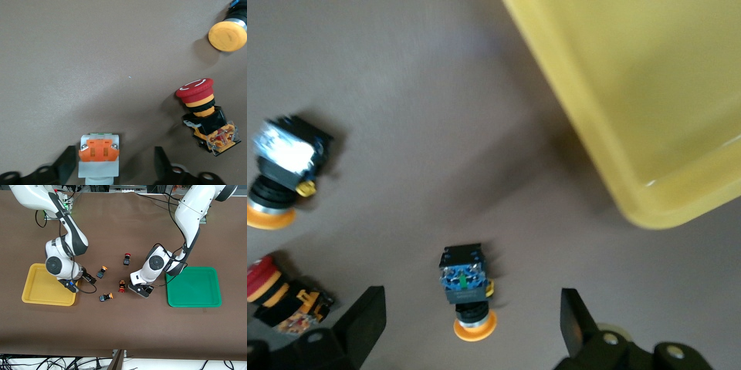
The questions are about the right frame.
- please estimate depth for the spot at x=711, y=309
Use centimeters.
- about 28.8 centimeters
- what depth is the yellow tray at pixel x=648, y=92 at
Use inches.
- about 8.2 inches
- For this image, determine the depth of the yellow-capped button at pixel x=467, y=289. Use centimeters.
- about 23.9 centimeters
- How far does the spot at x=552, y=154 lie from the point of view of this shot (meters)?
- about 0.226 meters
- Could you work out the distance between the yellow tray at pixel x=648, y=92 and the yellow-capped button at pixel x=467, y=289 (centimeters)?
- about 20.0 centimeters
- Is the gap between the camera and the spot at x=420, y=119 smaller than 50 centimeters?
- yep
